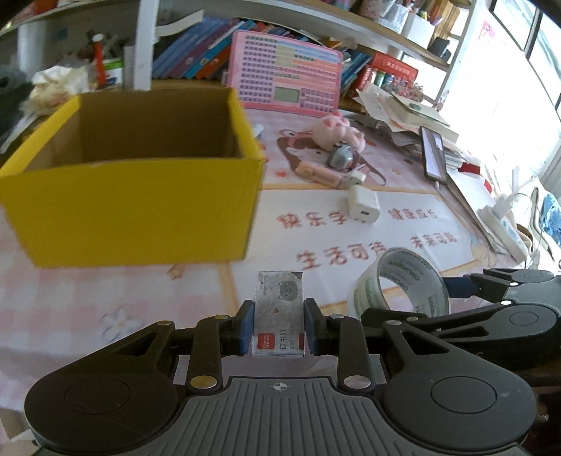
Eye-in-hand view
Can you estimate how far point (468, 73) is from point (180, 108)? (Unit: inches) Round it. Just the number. 62
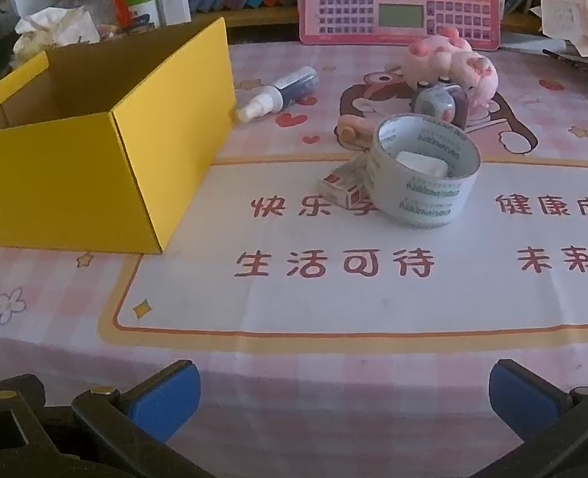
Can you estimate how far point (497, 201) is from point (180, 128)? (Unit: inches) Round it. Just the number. 10
